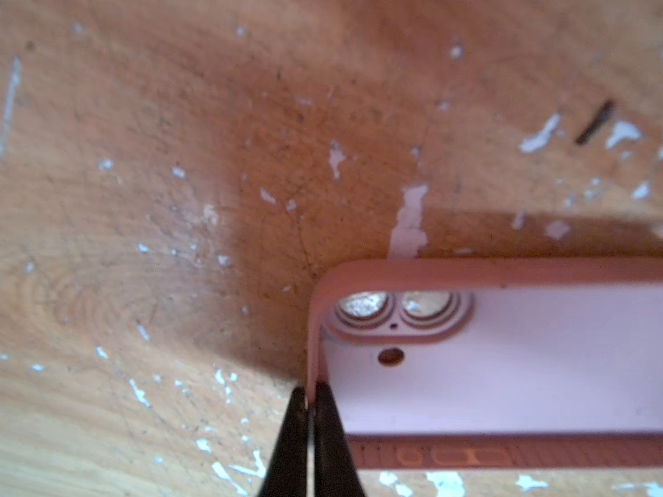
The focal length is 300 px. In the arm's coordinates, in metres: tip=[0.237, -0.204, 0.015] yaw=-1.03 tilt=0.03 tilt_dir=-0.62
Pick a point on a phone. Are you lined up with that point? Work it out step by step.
Phone: at (482, 364)
Going straight down, the gripper lands at: (301, 388)
Gap right in the picture ~ 0.056 m
Gap up in the picture ~ 0.012 m
Picture right, in the arm's axes = (cos(yaw), sin(yaw)) = (cos(-1.03), sin(-1.03)) = (0.515, -0.857)
Picture up, in the arm's axes = (-sin(yaw), cos(yaw)) = (0.857, 0.515)
Move = gap right * picture right + gap up * picture up = 0.056 * (0.515, -0.857) + 0.012 * (0.857, 0.515) = (0.039, -0.042) m
Goal = tip + move = (0.237, -0.204) + (0.039, -0.042) = (0.276, -0.246) m
Distance to move = sqrt(0.039**2 + (-0.042)**2) = 0.057 m
Lined up (within 0.02 m)? 0.057 >= 0.02, so no
